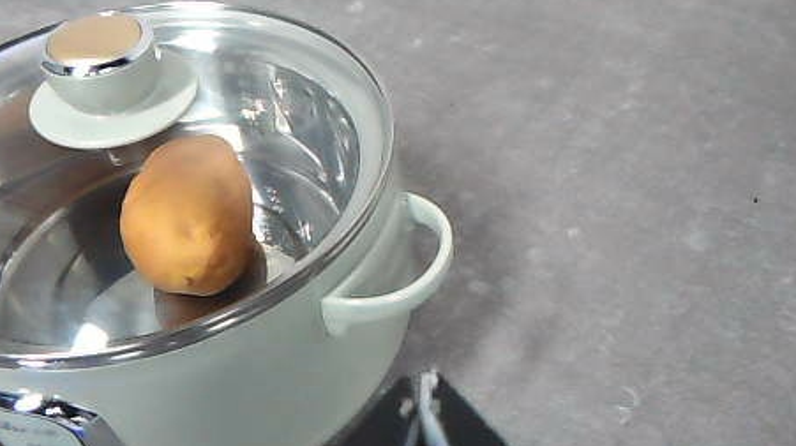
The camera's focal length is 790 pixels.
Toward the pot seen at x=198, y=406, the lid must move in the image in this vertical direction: down.
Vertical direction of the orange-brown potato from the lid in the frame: down
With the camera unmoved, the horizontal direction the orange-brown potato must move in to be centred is right.
